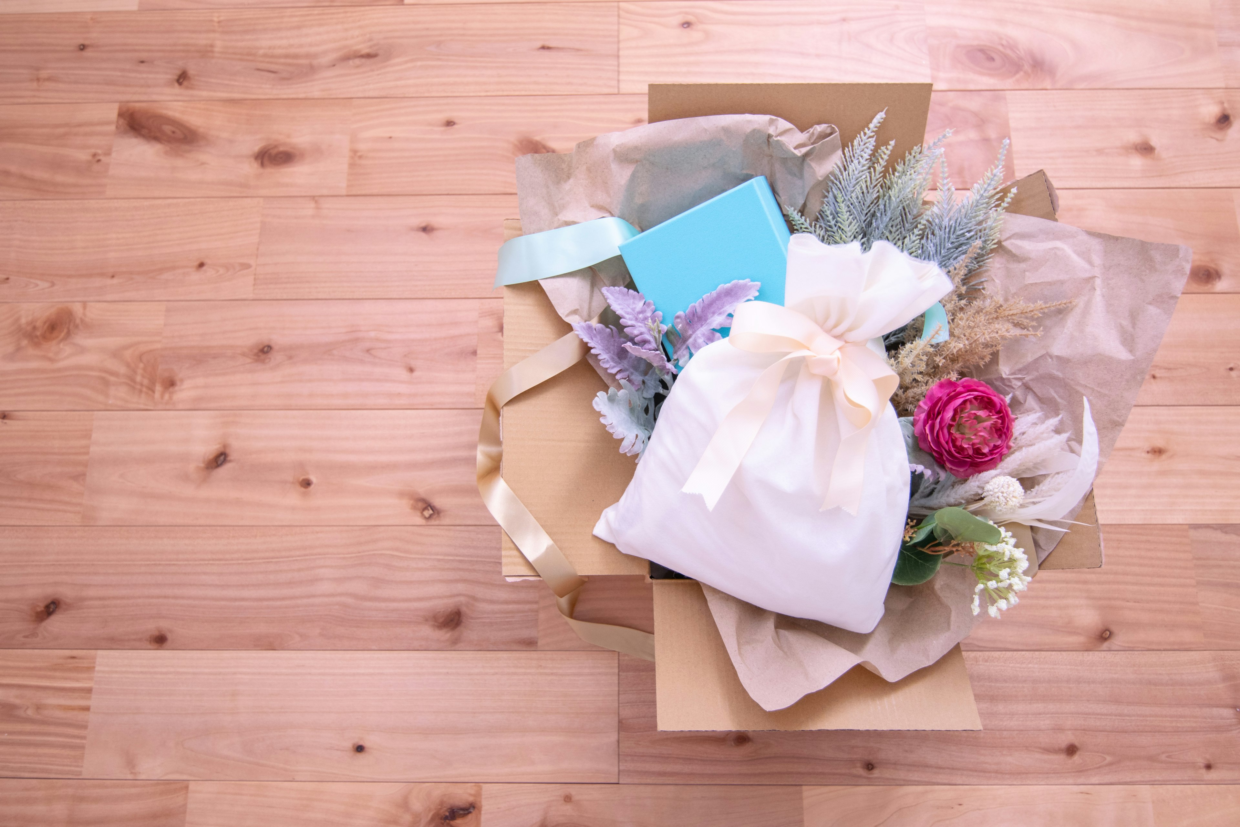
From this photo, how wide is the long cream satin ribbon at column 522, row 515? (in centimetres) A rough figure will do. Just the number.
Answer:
2
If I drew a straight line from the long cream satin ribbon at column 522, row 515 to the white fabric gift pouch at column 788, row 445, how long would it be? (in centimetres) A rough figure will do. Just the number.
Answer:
17
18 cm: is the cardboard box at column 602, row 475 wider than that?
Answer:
Yes
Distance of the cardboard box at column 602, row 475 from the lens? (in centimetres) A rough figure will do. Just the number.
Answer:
58
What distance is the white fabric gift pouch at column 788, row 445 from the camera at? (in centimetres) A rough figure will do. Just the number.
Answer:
49
